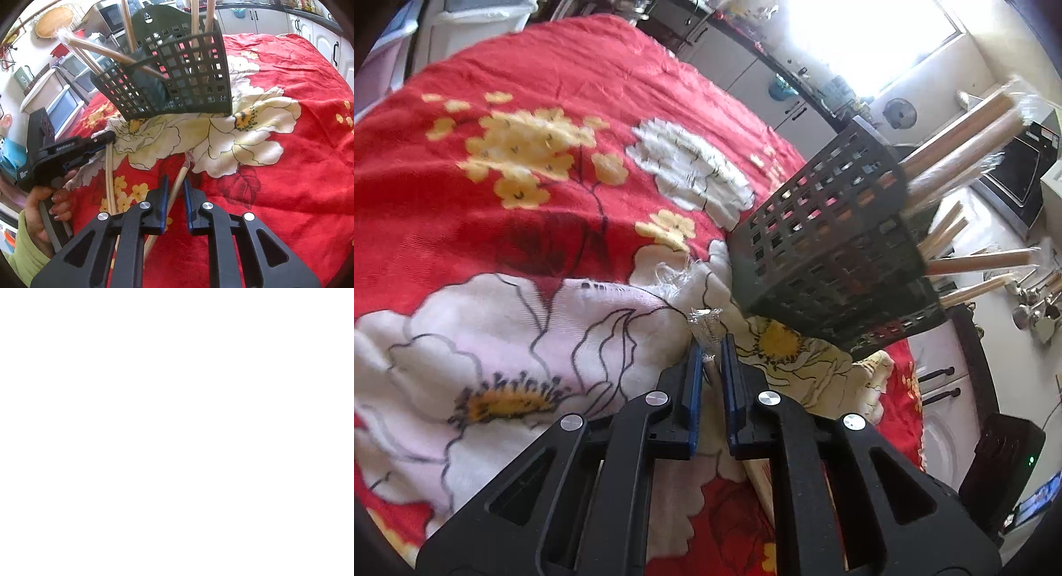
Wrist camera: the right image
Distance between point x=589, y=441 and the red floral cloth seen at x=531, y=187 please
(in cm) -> 10.4 cm
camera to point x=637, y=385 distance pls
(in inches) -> 3.8 in
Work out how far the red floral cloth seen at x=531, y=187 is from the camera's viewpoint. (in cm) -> 9.8 cm
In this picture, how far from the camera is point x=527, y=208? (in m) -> 0.094 m
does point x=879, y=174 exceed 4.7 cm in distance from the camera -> Yep
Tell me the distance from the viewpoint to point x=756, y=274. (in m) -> 0.152 m
